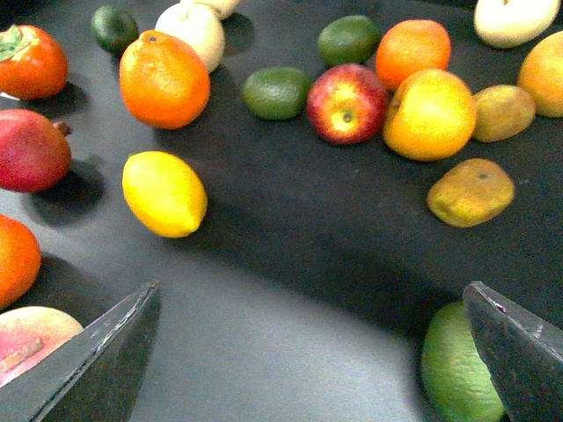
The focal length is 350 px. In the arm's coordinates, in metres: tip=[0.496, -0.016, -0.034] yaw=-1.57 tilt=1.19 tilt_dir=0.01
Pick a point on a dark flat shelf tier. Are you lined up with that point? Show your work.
Dark flat shelf tier: at (290, 368)
Spot straight below the gripper: (292, 409)
Gap right in the image ≈ -0.001 m
Gap up in the image ≈ 0.028 m
Image right, in the arm's axes = (cos(yaw), sin(yaw)) = (cos(-1.57), sin(-1.57)) = (0.001, -1.000)
Image up, in the arm's axes = (-sin(yaw), cos(yaw)) = (1.000, 0.001)
Move = gap right × image right + gap up × image up = -0.001 × (0.001, -1.000) + 0.028 × (1.000, 0.001) = (0.028, 0.001) m
Goal = tip + move = (0.496, -0.016) + (0.028, 0.001) = (0.524, -0.015) m
Distance to move = √(0.028² + 0.001²) = 0.028 m
Lined up (within 0.02 m)? 0.028 ≥ 0.02, so no
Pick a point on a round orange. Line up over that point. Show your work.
Round orange: at (164, 77)
Spot straight below the gripper: (292, 409)
Gap right in the image ≈ -0.126 m
Gap up in the image ≈ 0.270 m
Image right, in the arm's axes = (cos(yaw), sin(yaw)) = (cos(-1.57), sin(-1.57)) = (0.001, -1.000)
Image up, in the arm's axes = (-sin(yaw), cos(yaw)) = (1.000, 0.001)
Move = gap right × image right + gap up × image up = -0.126 × (0.001, -1.000) + 0.270 × (1.000, 0.001) = (0.270, 0.126) m
Goal = tip + move = (0.496, -0.016) + (0.270, 0.126) = (0.766, 0.110) m
Distance to move = √(0.270² + 0.126²) = 0.298 m
Lined up already (within 0.02 m)? 0.298 ≥ 0.02, so no
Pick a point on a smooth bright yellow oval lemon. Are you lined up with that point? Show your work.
Smooth bright yellow oval lemon: at (164, 192)
Spot straight below the gripper: (292, 409)
Gap right in the image ≈ -0.106 m
Gap up in the image ≈ 0.146 m
Image right, in the arm's axes = (cos(yaw), sin(yaw)) = (cos(-1.57), sin(-1.57)) = (0.001, -1.000)
Image up, in the arm's axes = (-sin(yaw), cos(yaw)) = (1.000, 0.001)
Move = gap right × image right + gap up × image up = -0.106 × (0.001, -1.000) + 0.146 × (1.000, 0.001) = (0.146, 0.106) m
Goal = tip + move = (0.496, -0.016) + (0.146, 0.106) = (0.642, 0.090) m
Distance to move = √(0.146² + 0.106²) = 0.180 m
Lined up (within 0.02 m)? 0.180 ≥ 0.02, so no
